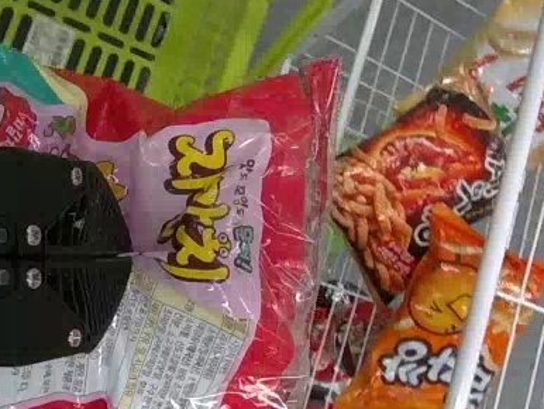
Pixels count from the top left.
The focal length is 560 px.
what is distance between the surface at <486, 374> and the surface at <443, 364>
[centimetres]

A straight line from the surface at <486, 374> to the surface at <443, 364> would be 6.3 centimetres long.

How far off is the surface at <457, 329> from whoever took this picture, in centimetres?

The distance from the camera to the surface at <457, 329> is 52.2 centimetres.

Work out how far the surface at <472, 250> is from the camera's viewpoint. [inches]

The distance from the camera to the surface at <472, 250> is 20.5 inches.

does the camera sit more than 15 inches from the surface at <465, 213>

yes

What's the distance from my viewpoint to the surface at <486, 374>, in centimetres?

The depth of the surface at <486, 374> is 55.0 centimetres.

